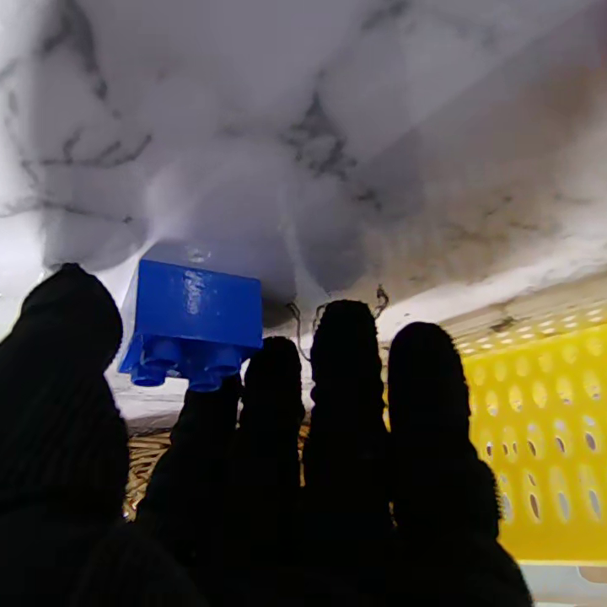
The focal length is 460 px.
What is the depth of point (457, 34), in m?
0.061
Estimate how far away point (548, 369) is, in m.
0.144
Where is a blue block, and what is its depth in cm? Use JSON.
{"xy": [196, 335], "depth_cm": 10.7}
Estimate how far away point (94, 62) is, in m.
0.063
